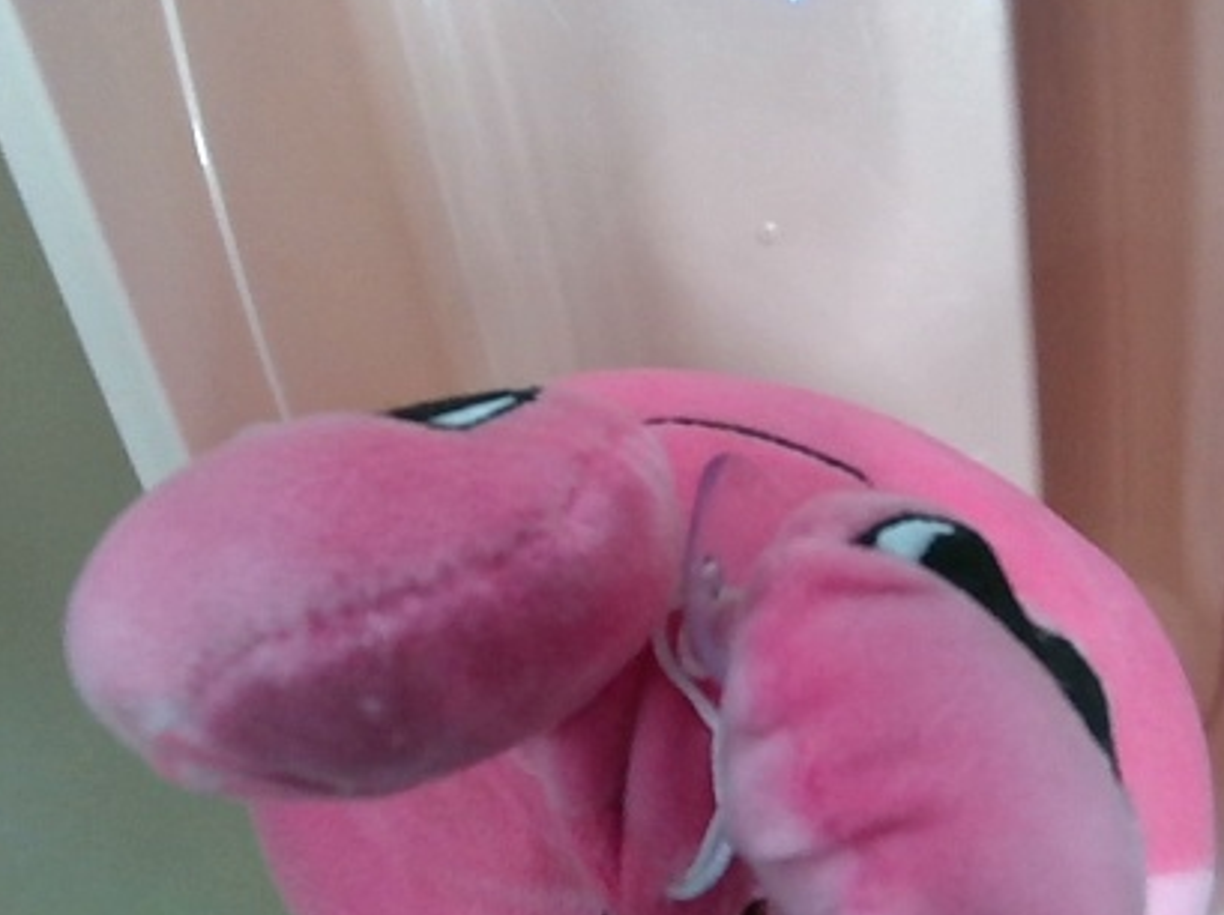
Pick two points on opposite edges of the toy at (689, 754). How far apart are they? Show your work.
Actual size ≈ 15.0 cm
Edges: (256, 822), (1181, 677)
Size in the image = √((1181 − 256)² + (822 − 677)²) = 936 px
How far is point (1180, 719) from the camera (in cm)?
20.5
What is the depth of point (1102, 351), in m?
0.344
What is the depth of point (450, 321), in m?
0.337
